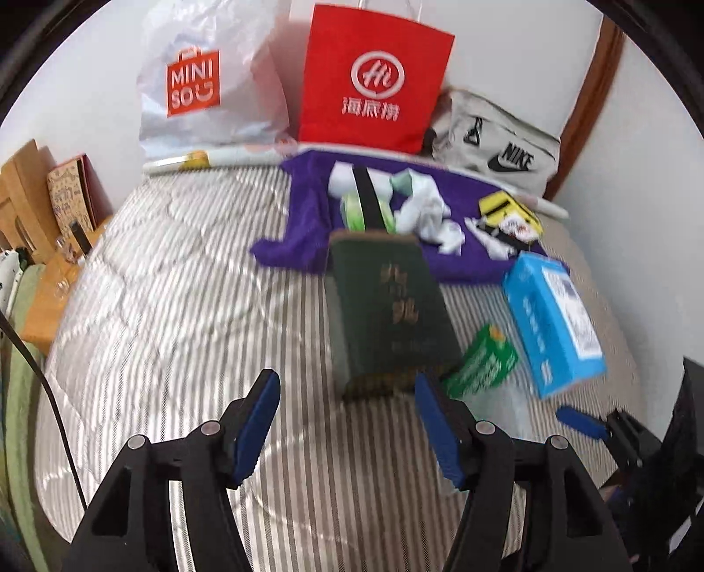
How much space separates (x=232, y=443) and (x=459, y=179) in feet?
1.527

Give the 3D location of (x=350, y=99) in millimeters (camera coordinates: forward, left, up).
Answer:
(345, -5, 334)

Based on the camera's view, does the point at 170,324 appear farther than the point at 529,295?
No

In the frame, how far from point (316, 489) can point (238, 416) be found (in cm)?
11.7

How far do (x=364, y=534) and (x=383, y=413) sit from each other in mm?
98

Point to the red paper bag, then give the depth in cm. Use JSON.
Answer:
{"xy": [374, 79], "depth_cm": 31.7}

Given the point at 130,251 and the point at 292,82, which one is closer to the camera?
the point at 130,251

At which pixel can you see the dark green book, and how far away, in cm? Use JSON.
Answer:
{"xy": [387, 308], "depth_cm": 17.4}

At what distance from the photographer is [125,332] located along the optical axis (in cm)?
18.8

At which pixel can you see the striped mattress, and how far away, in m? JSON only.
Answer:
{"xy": [176, 308], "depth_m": 0.213}

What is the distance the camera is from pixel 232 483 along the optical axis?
6.0 centimetres

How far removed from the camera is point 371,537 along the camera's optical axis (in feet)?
0.456

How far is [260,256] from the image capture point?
23.7cm

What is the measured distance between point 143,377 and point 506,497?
9.59 inches

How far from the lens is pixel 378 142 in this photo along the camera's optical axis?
0.417 metres

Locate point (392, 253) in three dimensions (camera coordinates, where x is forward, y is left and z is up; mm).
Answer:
(205, -35, 40)

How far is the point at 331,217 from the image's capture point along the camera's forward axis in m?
0.302

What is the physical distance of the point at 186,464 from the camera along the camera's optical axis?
55 millimetres

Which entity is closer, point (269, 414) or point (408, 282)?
point (269, 414)

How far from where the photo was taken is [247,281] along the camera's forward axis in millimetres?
245
